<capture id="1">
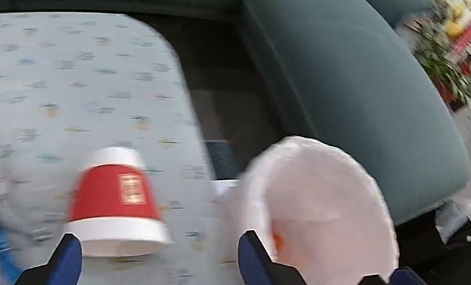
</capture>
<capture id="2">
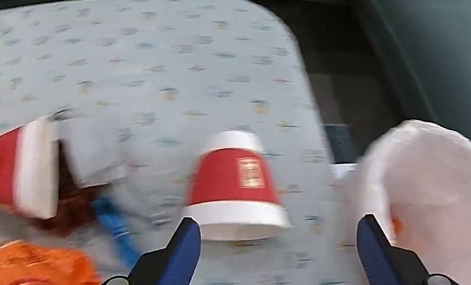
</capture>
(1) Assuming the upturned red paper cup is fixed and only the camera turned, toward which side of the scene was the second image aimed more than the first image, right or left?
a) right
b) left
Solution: b
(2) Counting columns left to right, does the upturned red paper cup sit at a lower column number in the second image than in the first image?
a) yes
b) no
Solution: b
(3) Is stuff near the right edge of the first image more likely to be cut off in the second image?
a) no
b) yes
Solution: b
